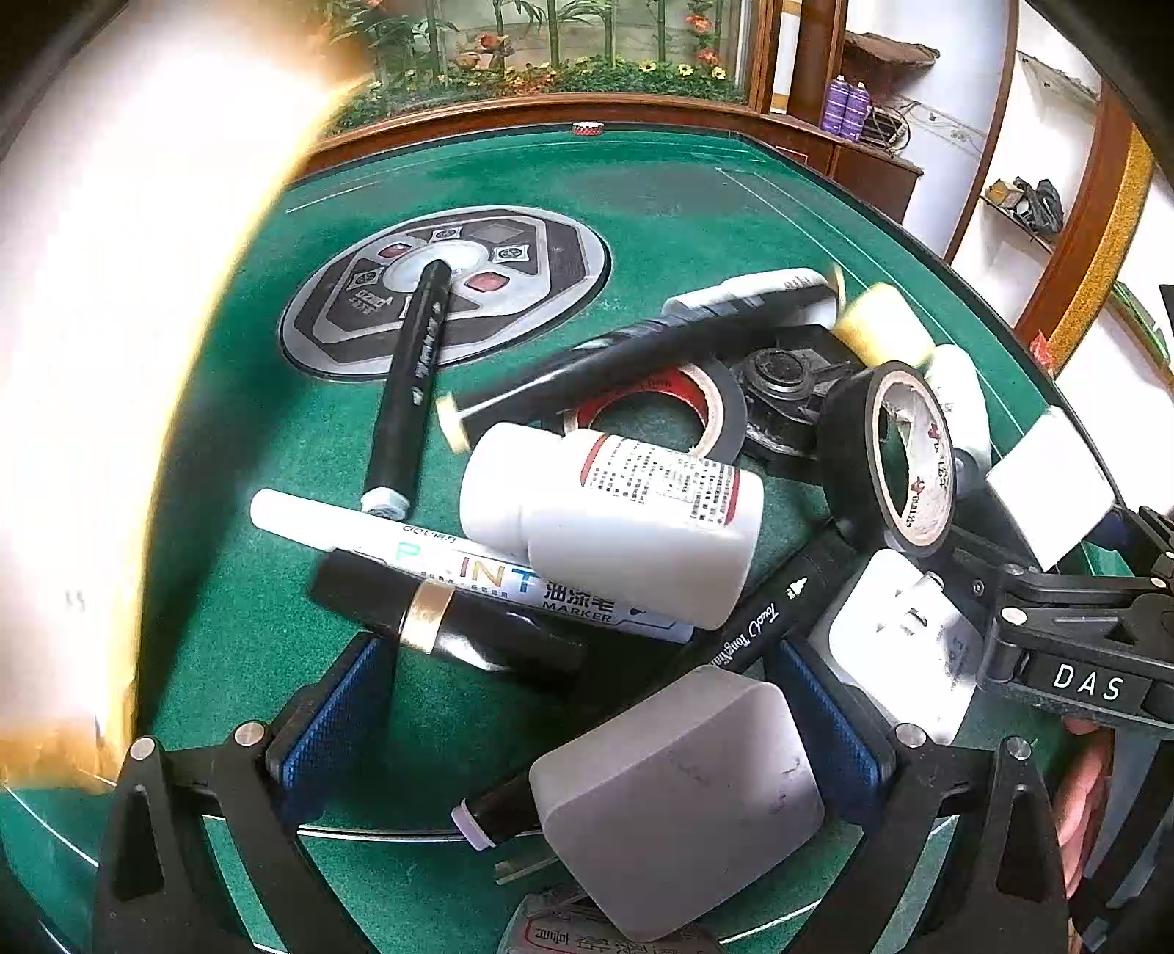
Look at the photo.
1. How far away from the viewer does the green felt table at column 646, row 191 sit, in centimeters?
28.9 cm
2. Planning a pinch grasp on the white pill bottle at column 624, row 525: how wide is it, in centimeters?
3.3 cm
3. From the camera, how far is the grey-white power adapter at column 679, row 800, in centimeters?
6.6 cm
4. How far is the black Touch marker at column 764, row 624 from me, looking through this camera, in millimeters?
101 mm
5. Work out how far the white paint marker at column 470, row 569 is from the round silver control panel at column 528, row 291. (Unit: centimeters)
15.2 cm
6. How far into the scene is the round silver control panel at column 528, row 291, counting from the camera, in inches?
7.9 in
